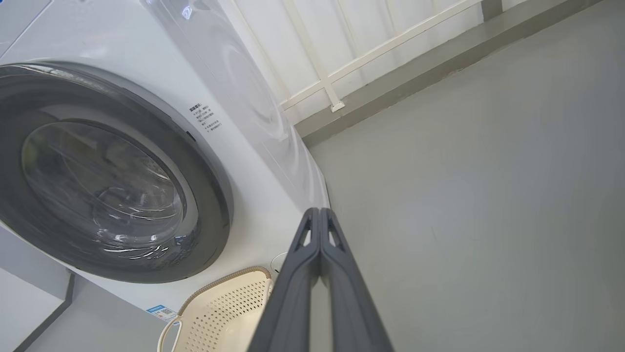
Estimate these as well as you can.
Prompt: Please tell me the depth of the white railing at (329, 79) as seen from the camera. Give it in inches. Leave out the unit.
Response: 45.4

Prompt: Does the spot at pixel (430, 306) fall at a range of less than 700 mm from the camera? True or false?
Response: true

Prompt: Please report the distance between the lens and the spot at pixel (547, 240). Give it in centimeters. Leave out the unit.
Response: 42.9

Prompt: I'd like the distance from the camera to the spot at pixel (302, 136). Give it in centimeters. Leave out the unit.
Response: 117.4

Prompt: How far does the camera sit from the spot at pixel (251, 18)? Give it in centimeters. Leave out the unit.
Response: 104.0

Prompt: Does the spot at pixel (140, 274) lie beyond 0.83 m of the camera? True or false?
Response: false

